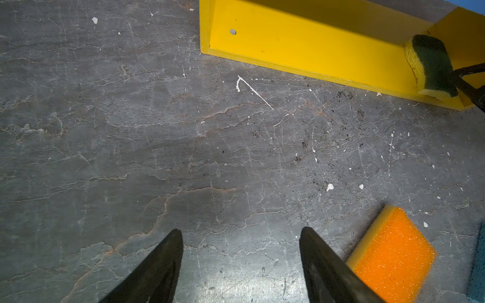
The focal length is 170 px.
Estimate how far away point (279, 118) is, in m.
0.245
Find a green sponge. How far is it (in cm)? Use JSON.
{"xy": [425, 51], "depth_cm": 31.1}
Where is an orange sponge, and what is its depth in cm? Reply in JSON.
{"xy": [391, 259], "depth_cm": 20.1}
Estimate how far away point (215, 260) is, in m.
0.181
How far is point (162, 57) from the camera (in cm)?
23.2
